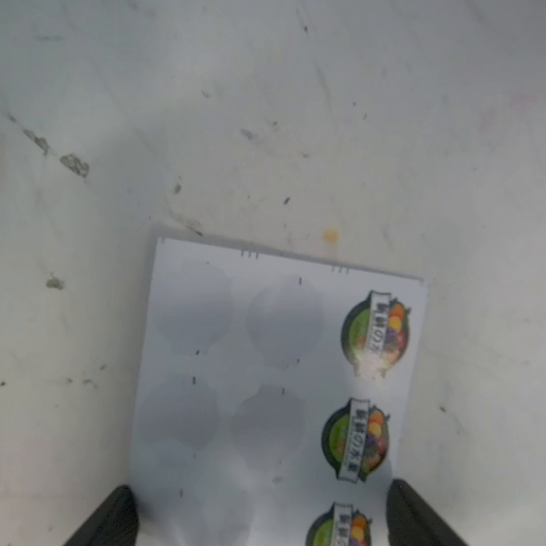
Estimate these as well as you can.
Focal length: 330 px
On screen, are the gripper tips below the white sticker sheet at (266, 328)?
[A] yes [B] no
[A] yes
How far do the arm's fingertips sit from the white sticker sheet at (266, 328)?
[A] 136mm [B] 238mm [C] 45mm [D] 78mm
[C] 45mm
